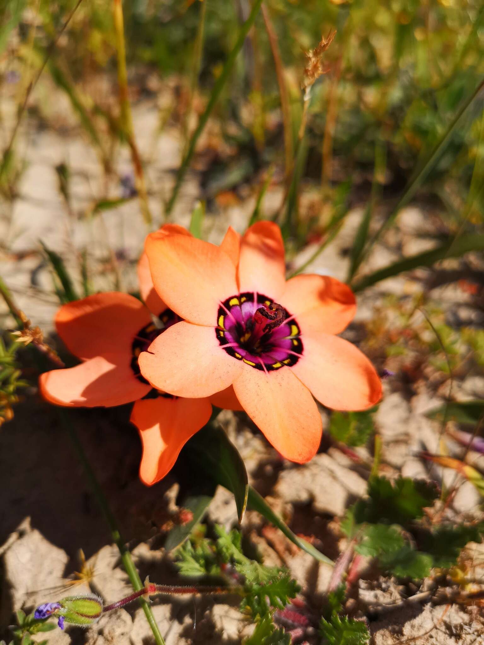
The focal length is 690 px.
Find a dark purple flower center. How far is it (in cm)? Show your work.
Pixel: (146, 343)
Edge pixels: (143, 398), (165, 309)
Span in pixels = sqrt((165 - 143)^2 + (398 - 309)^2) = 92 px
Actual span ≈ 1.8 cm
Depth = focal length * actual span / span in pixels = 690 * 1.8 / 92 = 13.5 cm
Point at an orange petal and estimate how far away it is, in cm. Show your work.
Pixel: (93, 384)
Edge pixels: (40, 386), (147, 384)
Span in pixels = sqrt((147 - 40)^2 + (386 - 384)^2) = 107 px
Actual span ≈ 2.0 cm
Depth = focal length * actual span / span in pixels = 690 * 2.0 / 107 = 12.9 cm
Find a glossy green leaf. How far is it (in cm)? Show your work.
Pixel: (220, 463)
Edge pixels: (199, 431), (246, 505)
Span in pixels = sqrt((246 - 199)^2 + (505 - 431)^2) = 88 px
Actual span ≈ 1.7 cm
Depth = focal length * actual span / span in pixels = 690 * 1.7 / 88 = 13.3 cm
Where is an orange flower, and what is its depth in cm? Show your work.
Pixel: (118, 369)
Edge pixels: (88, 296), (175, 460)
Span in pixels = sqrt((175 - 88)^2 + (460 - 296)^2) = 186 px
Actual span ≈ 3.5 cm
Depth = focal length * actual span / span in pixels = 690 * 3.5 / 186 = 13.0 cm
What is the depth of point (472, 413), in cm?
15.7
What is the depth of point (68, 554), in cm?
14.4
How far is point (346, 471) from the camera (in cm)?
16.4
